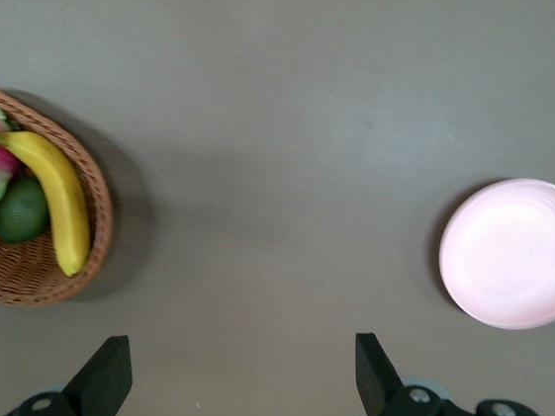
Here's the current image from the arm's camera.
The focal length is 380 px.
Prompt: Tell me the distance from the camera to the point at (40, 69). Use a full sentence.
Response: From the viewpoint of this photo, the point at (40, 69) is 0.496 m away.

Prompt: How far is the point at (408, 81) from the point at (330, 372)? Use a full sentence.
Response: From the point at (408, 81) to the point at (330, 372) it is 0.416 m.

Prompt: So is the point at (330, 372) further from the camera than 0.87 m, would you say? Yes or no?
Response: No.

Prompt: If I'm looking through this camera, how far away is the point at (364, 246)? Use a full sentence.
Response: The depth of the point at (364, 246) is 0.526 m.

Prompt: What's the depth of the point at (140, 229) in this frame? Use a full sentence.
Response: The image puts the point at (140, 229) at a depth of 0.532 m.

